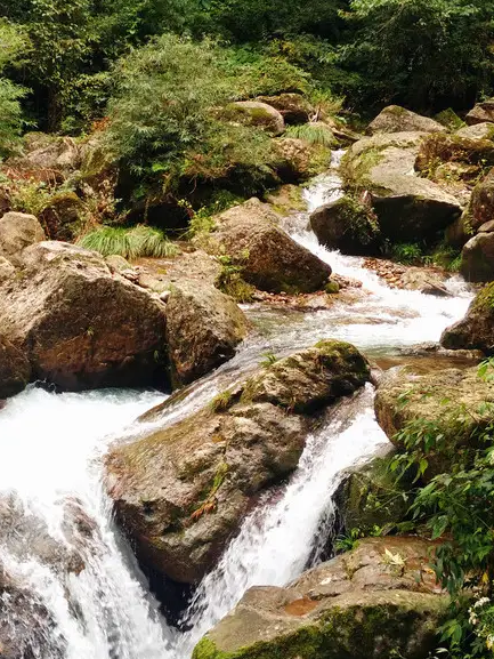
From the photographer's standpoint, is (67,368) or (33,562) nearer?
(33,562)

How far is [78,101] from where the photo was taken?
14854 millimetres

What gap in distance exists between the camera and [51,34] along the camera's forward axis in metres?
15.1

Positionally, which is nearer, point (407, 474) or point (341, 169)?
point (407, 474)

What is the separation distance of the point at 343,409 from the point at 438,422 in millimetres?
1434

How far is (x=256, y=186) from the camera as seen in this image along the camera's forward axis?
11.6 metres

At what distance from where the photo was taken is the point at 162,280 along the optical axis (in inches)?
329

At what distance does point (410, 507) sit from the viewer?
413 centimetres

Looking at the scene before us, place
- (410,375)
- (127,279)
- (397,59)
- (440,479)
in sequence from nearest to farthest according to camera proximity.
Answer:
(440,479), (410,375), (127,279), (397,59)

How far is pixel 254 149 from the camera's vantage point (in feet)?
37.1

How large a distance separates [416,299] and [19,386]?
15.9 ft

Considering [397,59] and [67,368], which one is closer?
[67,368]

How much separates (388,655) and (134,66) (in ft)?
32.2

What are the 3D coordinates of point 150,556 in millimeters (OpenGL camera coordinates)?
(-639, -1465, -5145)

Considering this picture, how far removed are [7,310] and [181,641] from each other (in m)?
3.39

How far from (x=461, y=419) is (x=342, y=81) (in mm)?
13081

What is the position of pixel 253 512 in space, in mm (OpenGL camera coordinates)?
(31, -1157, -5127)

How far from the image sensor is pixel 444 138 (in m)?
12.7

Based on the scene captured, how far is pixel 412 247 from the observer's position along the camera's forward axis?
10.8 meters

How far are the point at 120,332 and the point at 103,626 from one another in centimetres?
277

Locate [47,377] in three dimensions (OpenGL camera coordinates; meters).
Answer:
(-1.79, -0.43, -6.86)

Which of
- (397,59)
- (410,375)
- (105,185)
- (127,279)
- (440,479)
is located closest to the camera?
(440,479)

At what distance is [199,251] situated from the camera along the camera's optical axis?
31.1ft
